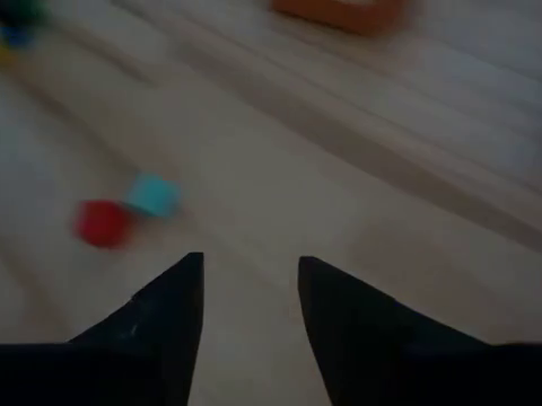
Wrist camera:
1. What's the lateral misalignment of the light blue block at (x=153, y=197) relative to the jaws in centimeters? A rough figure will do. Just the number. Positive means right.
-7
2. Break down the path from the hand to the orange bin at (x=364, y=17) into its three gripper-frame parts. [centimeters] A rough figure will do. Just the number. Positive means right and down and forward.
+11, -10, +26
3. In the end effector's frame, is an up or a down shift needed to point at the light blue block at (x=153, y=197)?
down
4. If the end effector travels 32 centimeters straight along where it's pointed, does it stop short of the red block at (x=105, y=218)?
No
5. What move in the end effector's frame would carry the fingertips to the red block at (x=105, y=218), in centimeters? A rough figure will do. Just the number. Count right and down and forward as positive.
-10, +5, +16
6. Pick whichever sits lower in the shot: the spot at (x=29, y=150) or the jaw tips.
The jaw tips
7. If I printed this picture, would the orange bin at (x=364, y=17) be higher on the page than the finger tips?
Yes
